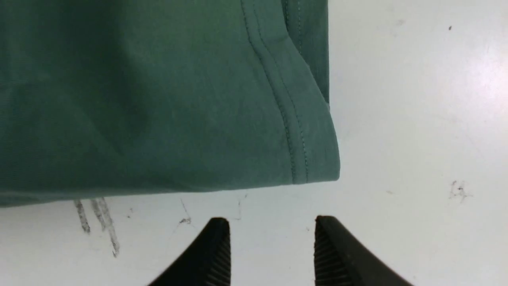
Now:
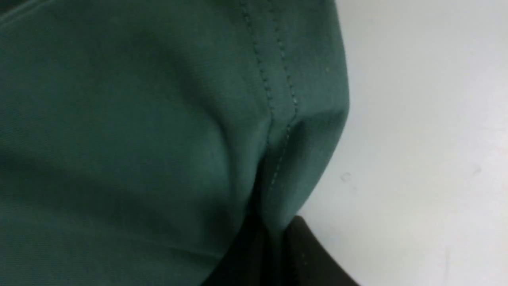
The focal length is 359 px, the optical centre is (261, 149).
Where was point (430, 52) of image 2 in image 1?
out of view
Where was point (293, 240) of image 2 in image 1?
on the gripper
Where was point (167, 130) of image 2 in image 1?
out of view
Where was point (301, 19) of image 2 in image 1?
out of view
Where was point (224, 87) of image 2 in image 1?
out of view
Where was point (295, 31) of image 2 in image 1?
out of view
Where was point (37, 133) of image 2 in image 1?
out of view
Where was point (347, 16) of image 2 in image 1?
out of view
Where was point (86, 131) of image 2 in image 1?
out of view
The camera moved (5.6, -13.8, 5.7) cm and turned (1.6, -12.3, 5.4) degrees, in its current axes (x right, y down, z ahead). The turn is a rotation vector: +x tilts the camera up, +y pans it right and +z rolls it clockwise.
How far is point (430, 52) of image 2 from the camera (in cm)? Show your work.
In image 1: out of view, so can't triangulate
Depth by eye ≈ 10.5 cm
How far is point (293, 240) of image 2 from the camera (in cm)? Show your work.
In image 1: it moves with the camera, so can't triangulate
Depth by eye ≈ 9.6 cm
